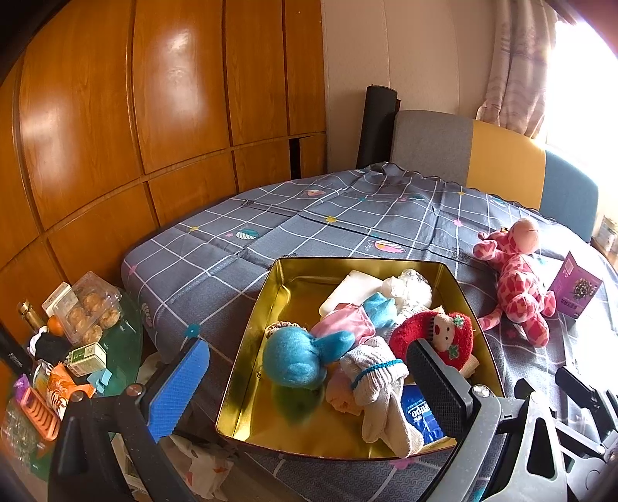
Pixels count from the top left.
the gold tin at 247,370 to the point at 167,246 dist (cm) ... 43.4
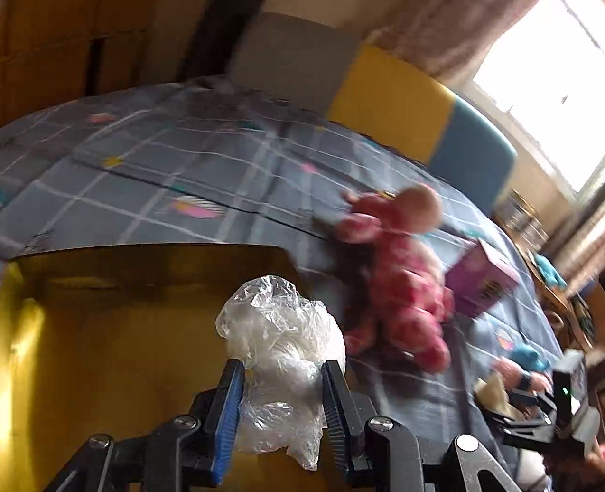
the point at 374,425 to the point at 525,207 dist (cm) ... 154.9
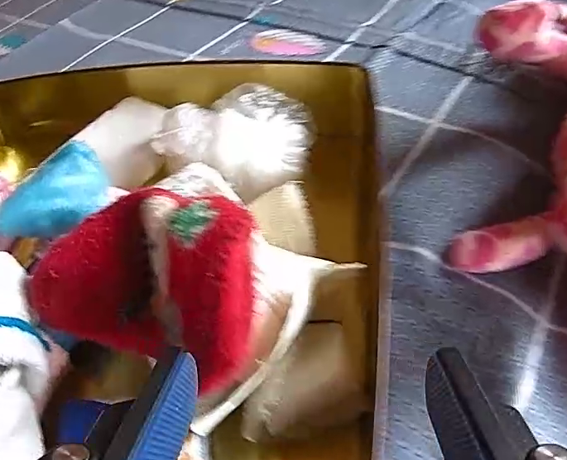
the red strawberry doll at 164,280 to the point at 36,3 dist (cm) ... 58.1
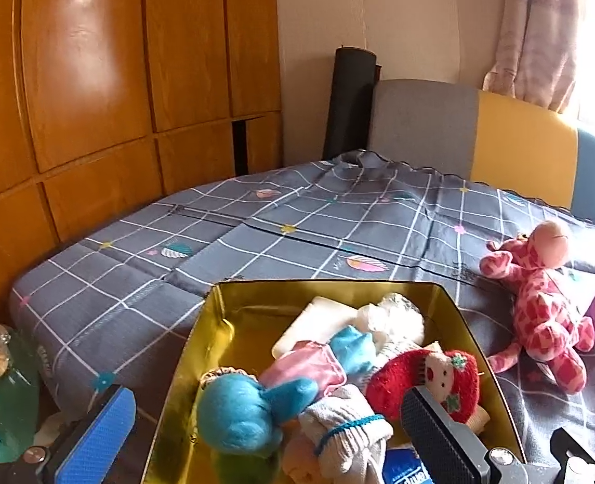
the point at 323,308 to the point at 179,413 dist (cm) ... 19.0
